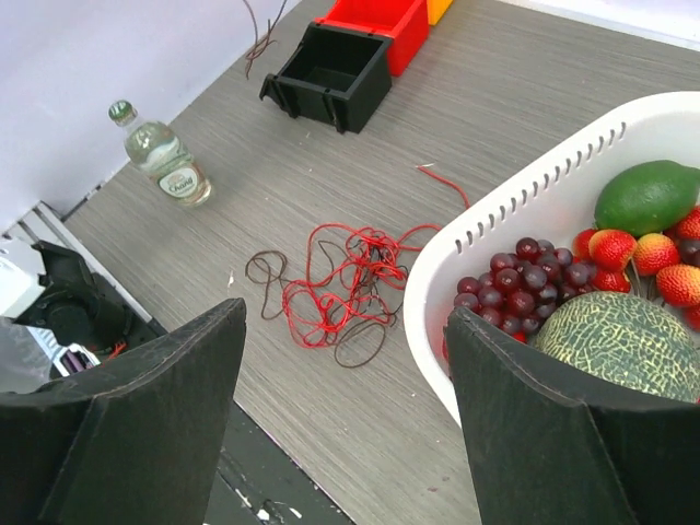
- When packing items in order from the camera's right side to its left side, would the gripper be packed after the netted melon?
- yes
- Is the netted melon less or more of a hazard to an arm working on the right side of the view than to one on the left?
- more
